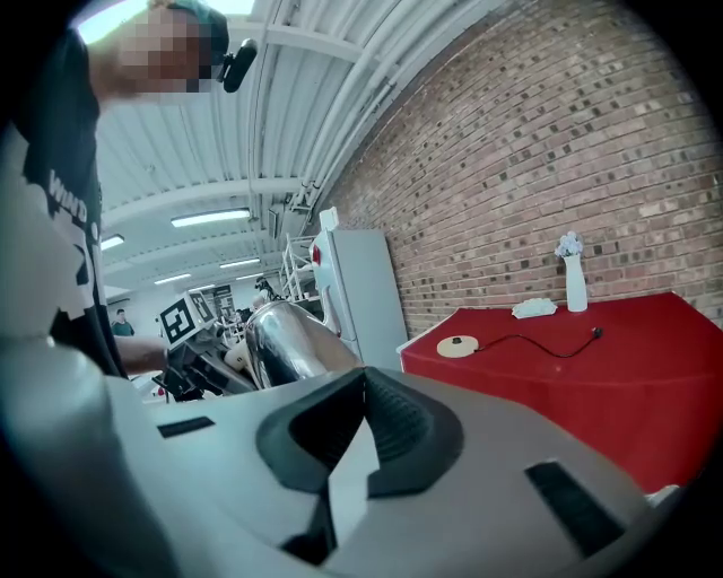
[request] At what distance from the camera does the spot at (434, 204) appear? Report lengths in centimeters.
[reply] Approximately 107.0 cm.
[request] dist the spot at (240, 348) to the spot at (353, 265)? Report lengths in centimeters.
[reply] Approximately 109.3 cm.
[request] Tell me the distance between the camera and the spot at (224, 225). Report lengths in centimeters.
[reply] Approximately 303.8 cm.
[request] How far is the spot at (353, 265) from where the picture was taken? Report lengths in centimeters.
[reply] Approximately 129.0 cm.
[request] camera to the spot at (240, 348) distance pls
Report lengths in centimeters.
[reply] Approximately 23.3 cm.
